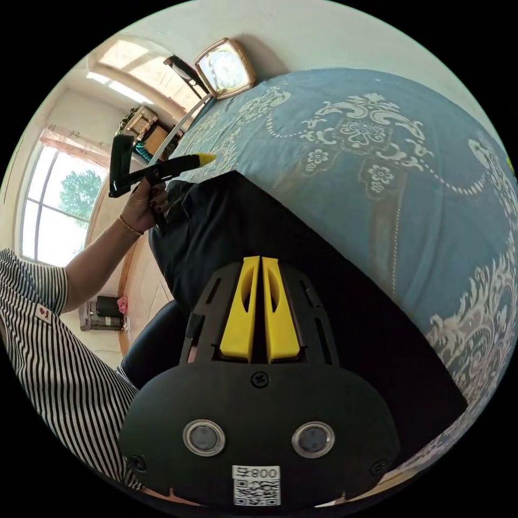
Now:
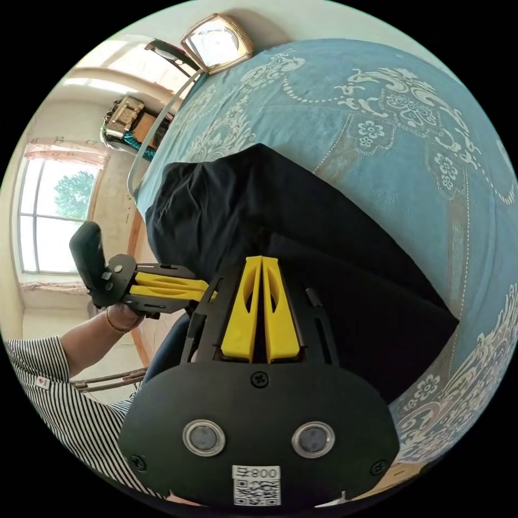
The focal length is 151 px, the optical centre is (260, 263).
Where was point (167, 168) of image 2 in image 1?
[171, 184]
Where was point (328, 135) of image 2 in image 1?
[286, 164]
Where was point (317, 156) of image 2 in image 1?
[274, 182]
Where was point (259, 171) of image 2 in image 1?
[233, 192]
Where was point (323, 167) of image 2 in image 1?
[277, 189]
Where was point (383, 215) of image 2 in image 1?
[312, 220]
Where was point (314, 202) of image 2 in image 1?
[264, 214]
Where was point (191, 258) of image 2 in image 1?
[180, 255]
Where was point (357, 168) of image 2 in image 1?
[299, 188]
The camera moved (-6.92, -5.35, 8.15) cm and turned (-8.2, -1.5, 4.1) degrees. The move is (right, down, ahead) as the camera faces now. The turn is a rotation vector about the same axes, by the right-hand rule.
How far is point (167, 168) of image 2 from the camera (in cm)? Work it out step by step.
In image 1: (171, 184)
Lens distortion: too large to triangulate
Depth ≈ 42.4 cm
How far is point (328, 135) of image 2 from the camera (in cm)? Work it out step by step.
In image 1: (286, 164)
Lens distortion: too large to triangulate
Depth ≈ 19.1 cm
